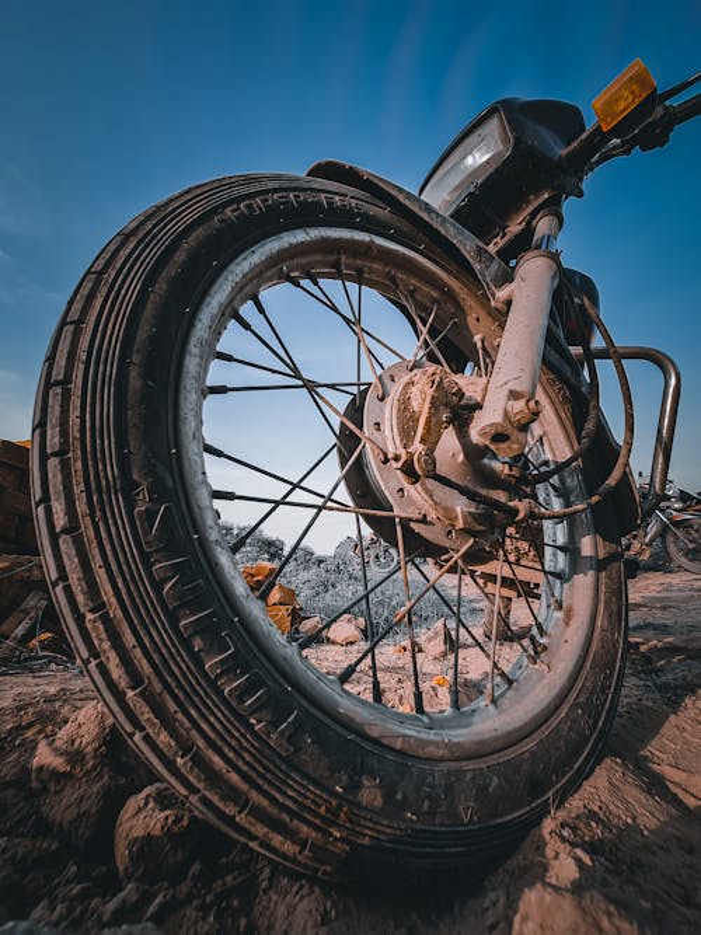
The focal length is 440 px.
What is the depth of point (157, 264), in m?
0.355
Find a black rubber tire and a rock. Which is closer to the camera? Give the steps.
Black rubber tire: pixel (184, 609), depth ≈ 29.6 cm
Rock: pixel (84, 777), depth ≈ 34.5 cm
Comparison: 29.6 < 34.5
Closer to the camera: black rubber tire
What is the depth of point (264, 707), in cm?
30.0
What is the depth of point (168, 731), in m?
0.281
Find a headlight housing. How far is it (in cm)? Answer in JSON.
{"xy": [467, 163], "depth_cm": 70.3}
